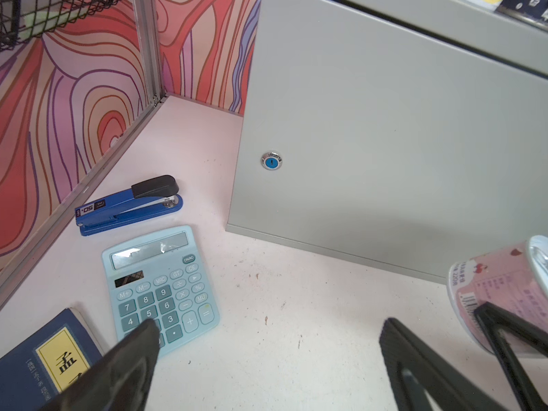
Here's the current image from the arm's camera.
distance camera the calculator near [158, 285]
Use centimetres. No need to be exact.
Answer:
Roughly 31 centimetres.
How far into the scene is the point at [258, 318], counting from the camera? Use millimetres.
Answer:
Roughly 342 millimetres.
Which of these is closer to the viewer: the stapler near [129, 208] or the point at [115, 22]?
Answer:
The stapler near [129, 208].
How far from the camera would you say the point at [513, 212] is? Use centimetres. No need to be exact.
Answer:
Roughly 30 centimetres.
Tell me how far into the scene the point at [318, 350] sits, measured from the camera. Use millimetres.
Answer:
Roughly 338 millimetres.
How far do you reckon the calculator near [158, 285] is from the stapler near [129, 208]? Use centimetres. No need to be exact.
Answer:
Roughly 13 centimetres.
